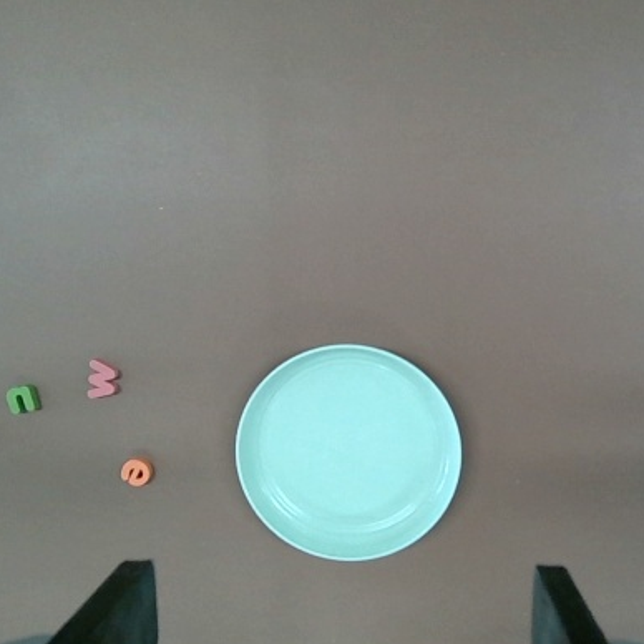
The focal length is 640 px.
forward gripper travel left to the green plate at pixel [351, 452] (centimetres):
41.3
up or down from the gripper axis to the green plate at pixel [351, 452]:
down
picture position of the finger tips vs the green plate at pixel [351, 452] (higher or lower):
lower
